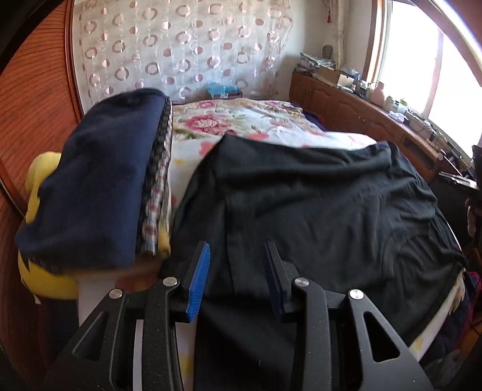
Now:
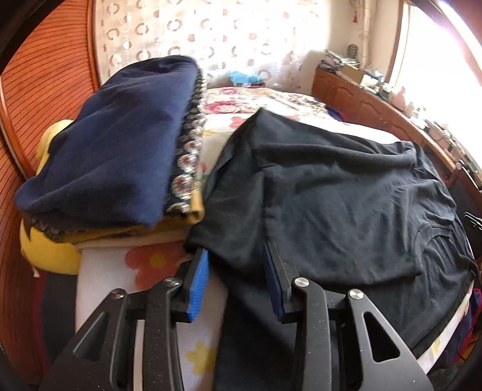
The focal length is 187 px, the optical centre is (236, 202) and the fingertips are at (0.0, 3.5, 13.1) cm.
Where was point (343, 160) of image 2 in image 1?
[307, 177]
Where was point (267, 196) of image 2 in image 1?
[228, 225]
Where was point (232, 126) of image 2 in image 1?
[201, 153]
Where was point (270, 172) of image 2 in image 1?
[230, 202]
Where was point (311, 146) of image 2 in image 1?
[271, 171]
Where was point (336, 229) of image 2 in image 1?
[295, 248]
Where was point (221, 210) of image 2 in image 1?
[186, 244]
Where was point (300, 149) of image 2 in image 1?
[261, 173]
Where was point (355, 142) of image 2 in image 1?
[321, 155]
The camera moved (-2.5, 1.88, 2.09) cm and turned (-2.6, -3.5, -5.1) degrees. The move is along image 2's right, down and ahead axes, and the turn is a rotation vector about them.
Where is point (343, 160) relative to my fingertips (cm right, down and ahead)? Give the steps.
Same point in image 1: (307, 177)
Lens distortion: too large to triangulate
Depth ≈ 20.6 cm
Right of the camera ≈ 13.7 cm
Down from the camera ≈ -5.3 cm
Offset = (right, down, depth) - fingertips = (13.7, -5.3, 20.6) - (0.0, 3.5, 13.1) = (13.7, -8.8, 7.5) cm
Between the fingers? no
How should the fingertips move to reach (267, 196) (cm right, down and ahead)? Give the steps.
Same point in image 1: (228, 225)
Lens distortion: small
With the camera's turn undone = (228, 225) rotated by (2.6, 3.5, 5.1) degrees = (238, 216)
Shift in x = 238 - 267 = -29 px
Pixels from centre = 238 - 236 = 2 px
Depth = (focal length · move right - pixels from centre · move ahead) / shift = (187 · (-2.5) - 2 · 2.09) / (-29) = (-467.5 - 4.18) / (-29) = -471.68 / (-29) = 16.3 cm
Right of the camera = (x - centre x) · depth / focal length = (267 - 236) · 16.3 / 187 = 2.7 cm
Down from the camera = (y - centre y) · depth / focal length = (196 - 202) · 16.3 / 187 = -0.5 cm
Offset = (right, down, depth) - fingertips = (2.7, -0.5, 16.3) - (0.0, 3.5, 13.1) = (2.7, -4.0, 3.2) cm
Between the fingers? no
